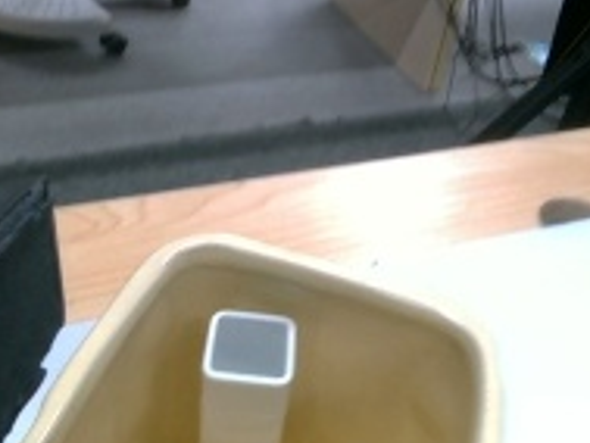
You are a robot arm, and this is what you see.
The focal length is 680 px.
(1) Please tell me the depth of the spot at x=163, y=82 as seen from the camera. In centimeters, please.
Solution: 161.4
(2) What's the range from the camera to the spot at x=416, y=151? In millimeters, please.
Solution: 1517
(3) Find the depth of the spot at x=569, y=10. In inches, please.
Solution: 53.8
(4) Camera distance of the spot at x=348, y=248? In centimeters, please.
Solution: 35.5
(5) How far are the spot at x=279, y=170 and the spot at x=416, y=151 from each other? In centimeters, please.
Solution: 32.6
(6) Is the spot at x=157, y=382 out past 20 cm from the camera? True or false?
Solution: False.
